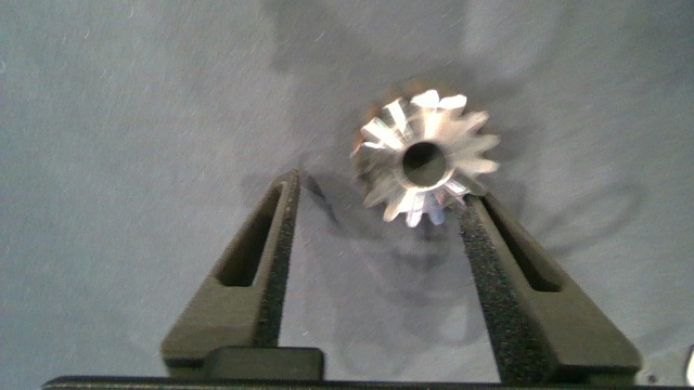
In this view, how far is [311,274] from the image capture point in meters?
0.155

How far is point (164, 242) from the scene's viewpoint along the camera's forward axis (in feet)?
0.482

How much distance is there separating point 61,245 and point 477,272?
166 mm

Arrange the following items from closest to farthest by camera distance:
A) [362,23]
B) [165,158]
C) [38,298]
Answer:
1. [362,23]
2. [165,158]
3. [38,298]

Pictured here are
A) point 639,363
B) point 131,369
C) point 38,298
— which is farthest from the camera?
point 131,369

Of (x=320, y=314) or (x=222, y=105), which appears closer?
(x=222, y=105)

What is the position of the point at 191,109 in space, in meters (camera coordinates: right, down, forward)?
(-0.054, -0.029, 0.122)

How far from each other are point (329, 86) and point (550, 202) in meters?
0.097

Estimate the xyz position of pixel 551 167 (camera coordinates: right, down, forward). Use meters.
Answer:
(0.077, -0.010, 0.131)

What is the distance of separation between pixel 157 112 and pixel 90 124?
0.026m

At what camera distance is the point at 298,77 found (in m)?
0.117

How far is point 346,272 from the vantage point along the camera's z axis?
0.154m

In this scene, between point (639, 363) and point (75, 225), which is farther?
point (75, 225)

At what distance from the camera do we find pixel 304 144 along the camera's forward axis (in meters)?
0.127

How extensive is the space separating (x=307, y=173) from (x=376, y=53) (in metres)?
0.049

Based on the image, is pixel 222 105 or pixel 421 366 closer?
pixel 222 105

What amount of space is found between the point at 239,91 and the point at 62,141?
6.9 centimetres

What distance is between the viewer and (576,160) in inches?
5.11

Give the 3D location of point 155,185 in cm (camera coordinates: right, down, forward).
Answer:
(-7.4, -0.3, 13.5)

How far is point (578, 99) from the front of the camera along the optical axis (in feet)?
0.393

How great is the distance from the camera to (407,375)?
7.28 inches

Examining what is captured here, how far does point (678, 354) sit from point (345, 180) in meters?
0.192

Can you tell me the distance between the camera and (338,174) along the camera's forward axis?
0.435 feet
